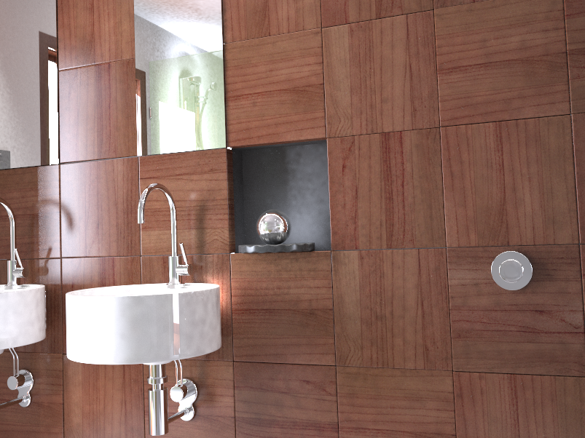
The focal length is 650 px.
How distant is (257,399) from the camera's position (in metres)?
1.89

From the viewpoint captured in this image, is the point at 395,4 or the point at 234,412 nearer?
the point at 395,4

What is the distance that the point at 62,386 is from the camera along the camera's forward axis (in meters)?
2.14

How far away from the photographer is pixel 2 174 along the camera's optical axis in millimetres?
2256

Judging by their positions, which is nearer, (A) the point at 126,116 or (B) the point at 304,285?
(B) the point at 304,285

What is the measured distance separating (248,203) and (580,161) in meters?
0.96

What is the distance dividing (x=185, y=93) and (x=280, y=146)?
1.11 ft

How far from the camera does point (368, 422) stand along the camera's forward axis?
1768 millimetres

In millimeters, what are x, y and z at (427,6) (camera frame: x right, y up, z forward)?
(361, 572, 1721)

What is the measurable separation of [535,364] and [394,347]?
0.35 metres

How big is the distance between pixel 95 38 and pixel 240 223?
31.4 inches

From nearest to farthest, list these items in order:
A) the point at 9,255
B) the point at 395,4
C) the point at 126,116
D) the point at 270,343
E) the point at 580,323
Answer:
the point at 580,323
the point at 395,4
the point at 270,343
the point at 126,116
the point at 9,255

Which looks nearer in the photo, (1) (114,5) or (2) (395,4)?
(2) (395,4)

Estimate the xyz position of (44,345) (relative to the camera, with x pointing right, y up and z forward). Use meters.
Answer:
(-0.84, -0.43, 2.18)

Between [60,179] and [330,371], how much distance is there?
1.10 metres

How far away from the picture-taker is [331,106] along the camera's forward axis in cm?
182

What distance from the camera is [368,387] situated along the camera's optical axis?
5.81 ft

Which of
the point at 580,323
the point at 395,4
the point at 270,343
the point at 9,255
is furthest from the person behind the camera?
the point at 9,255

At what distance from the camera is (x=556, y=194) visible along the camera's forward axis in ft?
5.24

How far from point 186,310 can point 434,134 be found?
79 centimetres

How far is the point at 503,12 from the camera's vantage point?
165 cm

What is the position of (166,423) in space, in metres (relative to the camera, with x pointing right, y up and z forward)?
(-0.35, -0.57, 1.82)

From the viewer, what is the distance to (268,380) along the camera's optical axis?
1878 millimetres
